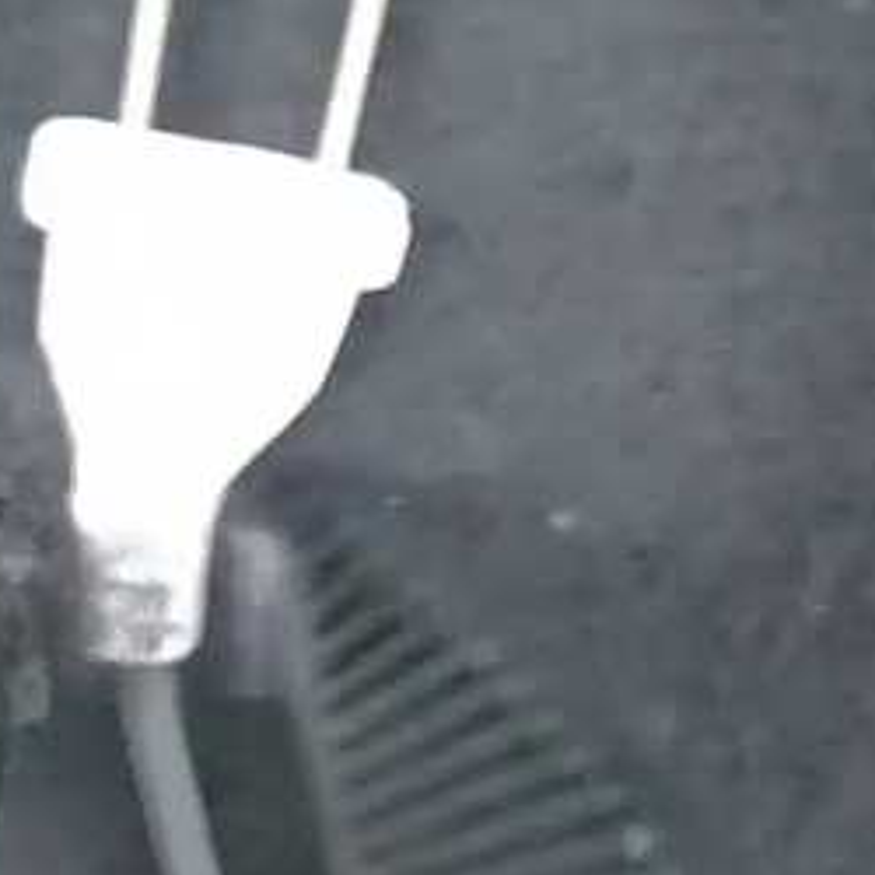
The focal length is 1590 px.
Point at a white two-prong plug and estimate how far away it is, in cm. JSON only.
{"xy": [208, 264], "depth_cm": 10.6}
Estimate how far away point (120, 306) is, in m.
0.107
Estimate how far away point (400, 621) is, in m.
0.105
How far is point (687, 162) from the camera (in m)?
0.107
